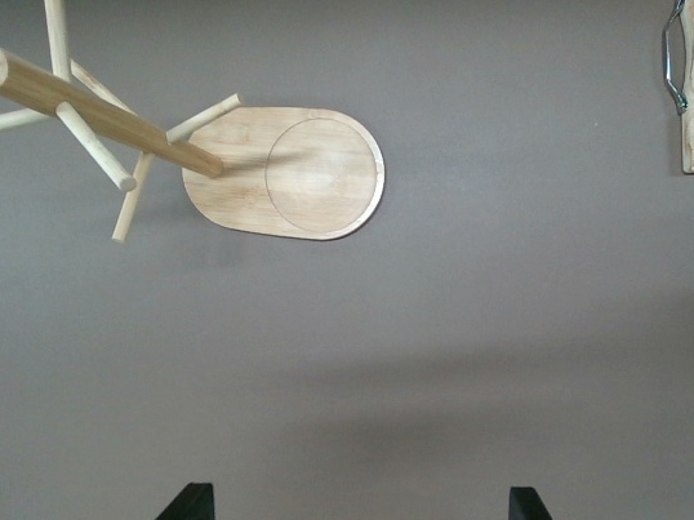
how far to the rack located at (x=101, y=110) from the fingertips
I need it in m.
Around 0.311 metres to the rack located at (x=101, y=110).
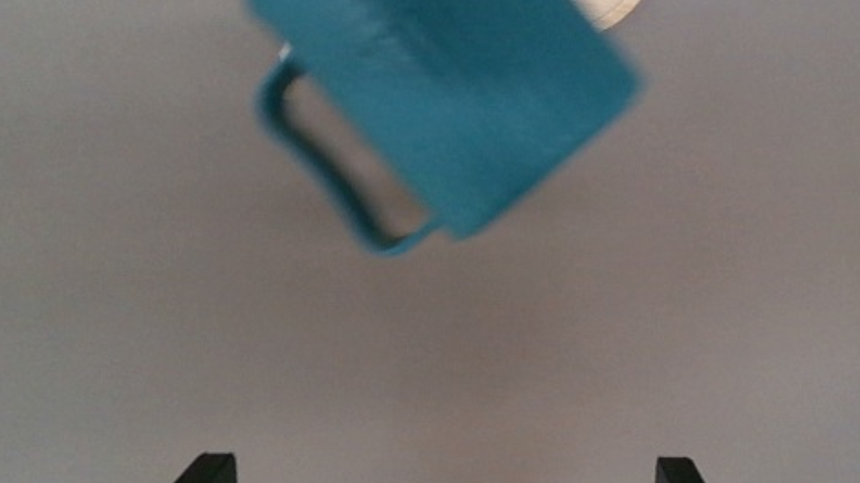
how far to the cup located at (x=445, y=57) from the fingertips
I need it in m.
Around 0.105 metres to the cup located at (x=445, y=57).
